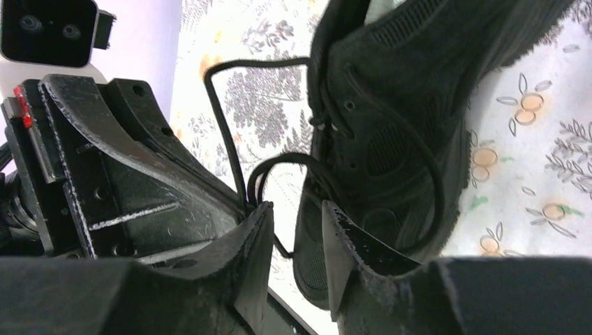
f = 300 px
TCP to the shoe at pixel (397, 69) along tool axis - 2.5 centimeters.
lateral correction for the shoe at pixel (397, 69) - Right.
